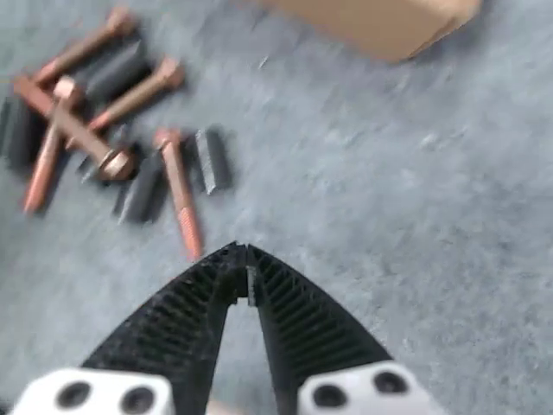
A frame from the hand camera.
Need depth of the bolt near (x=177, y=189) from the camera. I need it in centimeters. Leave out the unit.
20.6
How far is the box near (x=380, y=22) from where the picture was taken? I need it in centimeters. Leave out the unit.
18.2
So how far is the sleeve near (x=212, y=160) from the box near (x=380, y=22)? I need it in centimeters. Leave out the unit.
10.7
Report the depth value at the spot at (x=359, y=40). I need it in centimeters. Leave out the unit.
20.8
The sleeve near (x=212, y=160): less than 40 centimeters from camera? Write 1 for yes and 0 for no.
1
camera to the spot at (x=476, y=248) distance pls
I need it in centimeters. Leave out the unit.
23.4
